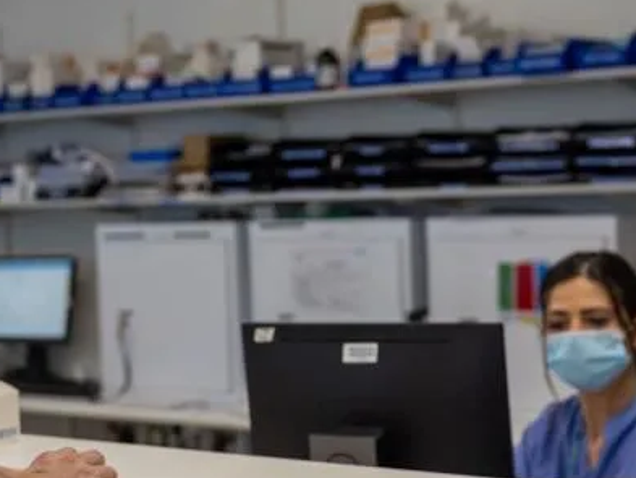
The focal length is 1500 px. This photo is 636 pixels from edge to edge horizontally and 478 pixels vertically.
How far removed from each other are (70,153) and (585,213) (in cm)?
201

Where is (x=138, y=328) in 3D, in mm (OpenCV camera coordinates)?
(-643, 319, 5331)

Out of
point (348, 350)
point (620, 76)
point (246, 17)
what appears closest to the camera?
point (348, 350)

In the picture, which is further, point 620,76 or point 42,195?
point 42,195

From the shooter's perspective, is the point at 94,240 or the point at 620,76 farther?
the point at 94,240

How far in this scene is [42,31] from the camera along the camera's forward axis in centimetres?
600

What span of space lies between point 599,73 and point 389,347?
7.93 feet

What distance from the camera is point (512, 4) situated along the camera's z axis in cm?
500

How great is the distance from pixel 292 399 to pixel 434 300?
2.54m

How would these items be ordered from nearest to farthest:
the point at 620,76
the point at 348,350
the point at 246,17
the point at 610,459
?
the point at 348,350 < the point at 610,459 < the point at 620,76 < the point at 246,17

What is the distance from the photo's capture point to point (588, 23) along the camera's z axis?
4.89 m

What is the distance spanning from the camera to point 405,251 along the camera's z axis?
15.8 feet

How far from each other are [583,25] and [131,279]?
1.77 metres

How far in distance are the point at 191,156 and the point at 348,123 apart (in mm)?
566

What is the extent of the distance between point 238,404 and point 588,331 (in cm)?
220

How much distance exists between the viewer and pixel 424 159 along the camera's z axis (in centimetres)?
473

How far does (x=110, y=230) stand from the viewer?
537cm

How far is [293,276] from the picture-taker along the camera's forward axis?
5.01 meters

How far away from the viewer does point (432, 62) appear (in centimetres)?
475

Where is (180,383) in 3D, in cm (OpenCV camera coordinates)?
(-48, 51, 524)

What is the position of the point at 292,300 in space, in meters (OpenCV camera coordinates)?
(-0.09, 0.21, 5.02)

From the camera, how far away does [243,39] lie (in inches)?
207

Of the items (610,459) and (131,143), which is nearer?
(610,459)
